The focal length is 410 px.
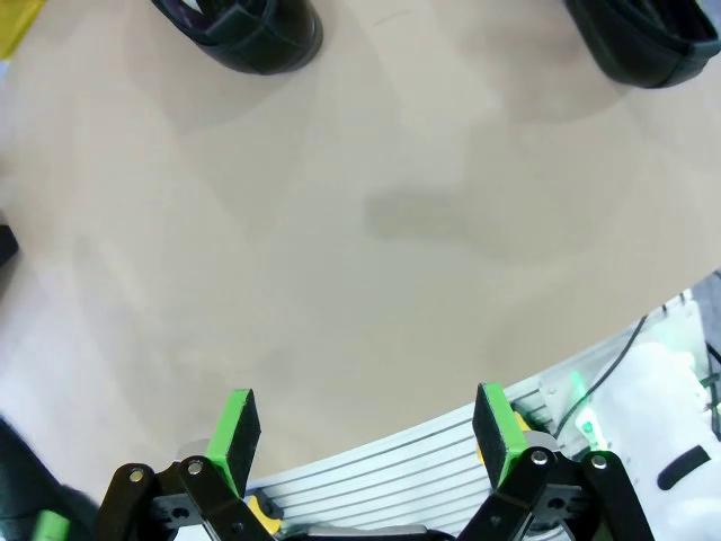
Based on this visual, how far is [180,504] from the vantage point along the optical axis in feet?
0.277

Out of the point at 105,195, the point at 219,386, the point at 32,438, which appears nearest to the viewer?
the point at 105,195

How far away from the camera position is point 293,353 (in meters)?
0.363

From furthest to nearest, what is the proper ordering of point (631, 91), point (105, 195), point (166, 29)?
point (105, 195) > point (166, 29) > point (631, 91)

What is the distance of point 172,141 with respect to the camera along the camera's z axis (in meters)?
0.308

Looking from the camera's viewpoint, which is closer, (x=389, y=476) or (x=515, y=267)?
(x=515, y=267)

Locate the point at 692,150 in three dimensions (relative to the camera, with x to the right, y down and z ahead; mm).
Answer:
(259, -100, 232)

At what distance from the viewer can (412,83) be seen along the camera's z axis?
262mm

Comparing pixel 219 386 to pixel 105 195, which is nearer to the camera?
pixel 105 195

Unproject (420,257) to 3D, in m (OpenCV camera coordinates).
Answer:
(0.046, -0.016, 0.309)

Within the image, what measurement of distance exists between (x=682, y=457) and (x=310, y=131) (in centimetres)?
43.2

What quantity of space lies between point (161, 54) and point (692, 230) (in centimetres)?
46.5

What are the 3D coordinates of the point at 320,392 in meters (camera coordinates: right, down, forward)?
(-0.038, 0.108, 0.375)

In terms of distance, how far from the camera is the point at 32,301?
422 mm

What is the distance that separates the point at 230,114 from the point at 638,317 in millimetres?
374

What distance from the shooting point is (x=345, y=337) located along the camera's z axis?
0.347 metres

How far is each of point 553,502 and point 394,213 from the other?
9.46 inches

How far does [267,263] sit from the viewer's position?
0.334 meters

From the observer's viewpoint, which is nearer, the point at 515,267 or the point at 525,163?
the point at 525,163

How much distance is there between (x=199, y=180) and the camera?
317mm

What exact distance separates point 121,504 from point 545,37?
327 mm

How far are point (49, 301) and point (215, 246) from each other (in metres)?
0.287

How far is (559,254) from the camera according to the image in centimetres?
28.7
